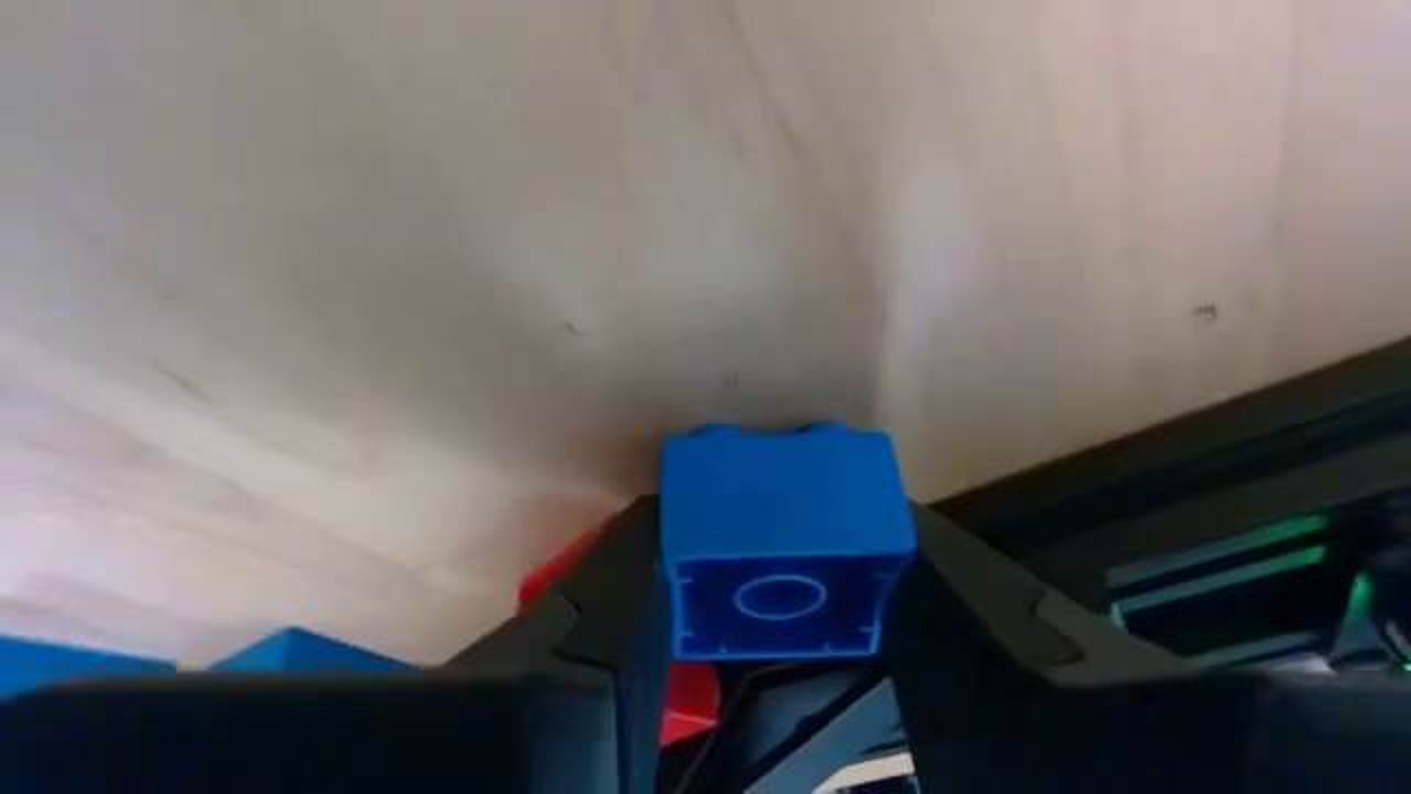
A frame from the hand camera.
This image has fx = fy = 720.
A robot computes the horizontal offset from the blue block at pixel column 785, row 508 to the small blue brick at pixel column 36, row 662 in image pixels, with x increasing rightward. Is that offset negative or positive?
Negative
If a strip of tape covers one side edge of the picture far enough to hide the blue block at pixel column 785, row 508 but not the small blue brick at pixel column 36, row 662, which edge is it on: right or left?
Right
In a depth map where nearer surfaces are rendered brighter, which of the blue block at pixel column 785, row 508 or the small blue brick at pixel column 36, row 662 would appear brighter?
The blue block
